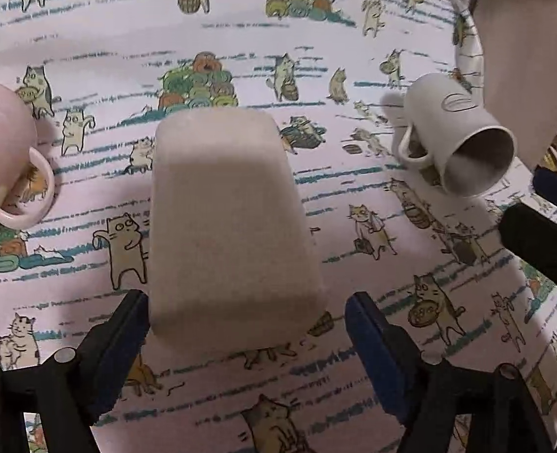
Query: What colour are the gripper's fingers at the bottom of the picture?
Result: The gripper's fingers are black.
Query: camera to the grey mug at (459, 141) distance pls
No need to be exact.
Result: 203 mm
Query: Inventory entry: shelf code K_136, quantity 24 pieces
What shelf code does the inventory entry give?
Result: K_136
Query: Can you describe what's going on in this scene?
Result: A black gripper reaches over a white cloth patterned with little cats and blue-green wavy lines. A smooth, pale beige, tapered object stands between its fingers. A light-coloured mug lies on its side at the upper right, and part of a pinkish item with a handle shows at the left edge.
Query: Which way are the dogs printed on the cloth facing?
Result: The printed animals are cats, not dogs.
